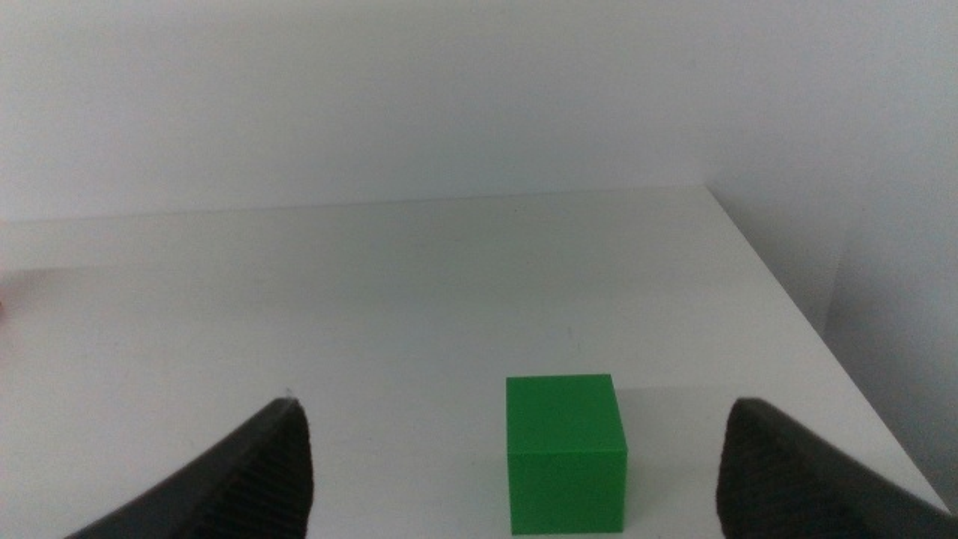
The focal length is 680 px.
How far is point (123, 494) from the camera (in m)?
0.348
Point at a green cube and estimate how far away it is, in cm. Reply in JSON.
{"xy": [563, 431], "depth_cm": 29.6}
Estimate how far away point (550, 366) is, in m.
0.429
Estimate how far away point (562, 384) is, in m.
0.323
